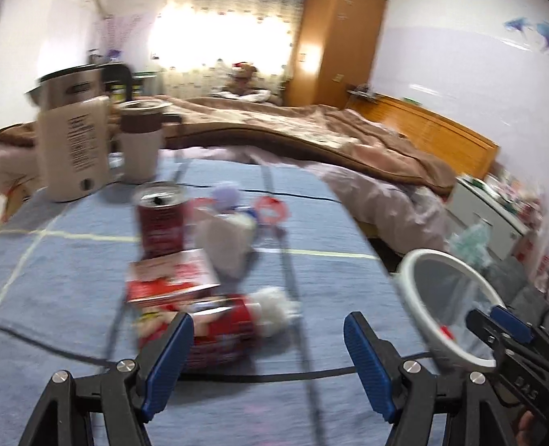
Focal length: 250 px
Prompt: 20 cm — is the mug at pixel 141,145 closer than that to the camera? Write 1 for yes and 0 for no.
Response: 0

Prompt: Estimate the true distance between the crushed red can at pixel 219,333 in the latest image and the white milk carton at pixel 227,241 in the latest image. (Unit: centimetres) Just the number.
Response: 10.0

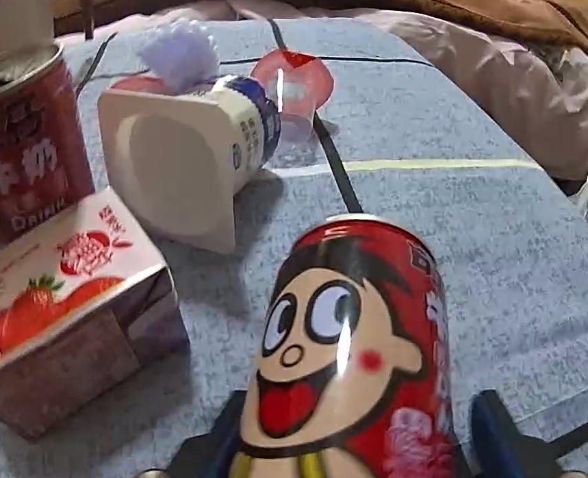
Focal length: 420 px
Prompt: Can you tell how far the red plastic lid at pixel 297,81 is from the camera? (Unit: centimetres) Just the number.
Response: 21.9

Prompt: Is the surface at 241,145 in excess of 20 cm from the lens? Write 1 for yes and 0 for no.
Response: 0

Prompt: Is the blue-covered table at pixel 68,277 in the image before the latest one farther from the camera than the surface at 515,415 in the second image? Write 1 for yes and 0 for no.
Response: 1

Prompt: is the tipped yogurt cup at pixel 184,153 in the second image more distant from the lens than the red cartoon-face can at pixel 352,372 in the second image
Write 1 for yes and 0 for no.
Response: 1

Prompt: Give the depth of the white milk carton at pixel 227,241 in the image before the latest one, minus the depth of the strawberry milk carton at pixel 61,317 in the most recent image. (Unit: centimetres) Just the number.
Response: 12.7

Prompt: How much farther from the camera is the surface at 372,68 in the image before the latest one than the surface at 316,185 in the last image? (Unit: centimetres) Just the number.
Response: 172.9

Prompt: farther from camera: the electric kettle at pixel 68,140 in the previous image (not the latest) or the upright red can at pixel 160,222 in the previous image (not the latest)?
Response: electric kettle

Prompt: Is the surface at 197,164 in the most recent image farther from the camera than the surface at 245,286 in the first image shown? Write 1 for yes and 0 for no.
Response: 0

